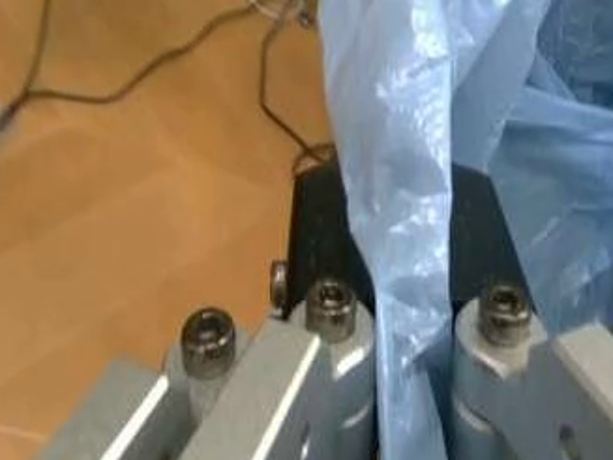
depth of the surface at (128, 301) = 899 millimeters
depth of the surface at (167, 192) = 1001 millimeters
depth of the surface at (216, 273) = 955 millimeters
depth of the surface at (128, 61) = 1107 millimeters
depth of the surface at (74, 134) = 1007 millimeters
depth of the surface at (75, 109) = 1029 millimeters
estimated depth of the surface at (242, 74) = 1166 millimeters
